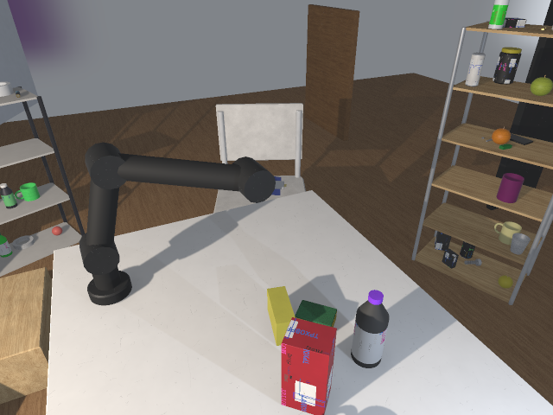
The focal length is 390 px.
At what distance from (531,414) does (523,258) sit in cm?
123.5

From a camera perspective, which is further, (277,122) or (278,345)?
(277,122)

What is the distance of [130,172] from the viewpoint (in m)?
0.893

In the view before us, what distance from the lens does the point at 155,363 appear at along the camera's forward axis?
880 mm

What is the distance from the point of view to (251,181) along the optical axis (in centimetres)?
88.5

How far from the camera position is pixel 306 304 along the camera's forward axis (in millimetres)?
981

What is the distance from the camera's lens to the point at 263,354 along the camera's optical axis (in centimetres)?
89.8

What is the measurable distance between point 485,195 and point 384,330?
51.80 inches

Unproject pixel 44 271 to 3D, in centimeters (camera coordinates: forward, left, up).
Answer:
(180.3, 105.8, -29.3)

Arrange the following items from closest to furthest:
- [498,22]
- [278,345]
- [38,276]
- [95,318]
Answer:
[278,345] → [95,318] → [498,22] → [38,276]

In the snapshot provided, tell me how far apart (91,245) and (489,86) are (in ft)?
5.541

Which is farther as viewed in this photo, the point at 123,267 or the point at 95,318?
the point at 123,267

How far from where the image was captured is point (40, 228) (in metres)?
2.506

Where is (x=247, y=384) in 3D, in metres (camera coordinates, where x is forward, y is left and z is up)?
(0.833, 0.061, -0.376)

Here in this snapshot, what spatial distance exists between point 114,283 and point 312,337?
1.946ft

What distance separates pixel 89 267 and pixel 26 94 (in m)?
1.473

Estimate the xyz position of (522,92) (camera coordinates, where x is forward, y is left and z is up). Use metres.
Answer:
(1.612, -1.025, 0.478)

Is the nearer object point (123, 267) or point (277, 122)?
point (123, 267)

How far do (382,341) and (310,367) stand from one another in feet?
0.674

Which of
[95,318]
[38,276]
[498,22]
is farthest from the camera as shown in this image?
[38,276]

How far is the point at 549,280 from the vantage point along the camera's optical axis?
2.040m

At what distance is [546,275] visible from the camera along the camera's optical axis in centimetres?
207.5

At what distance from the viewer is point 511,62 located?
168.0cm
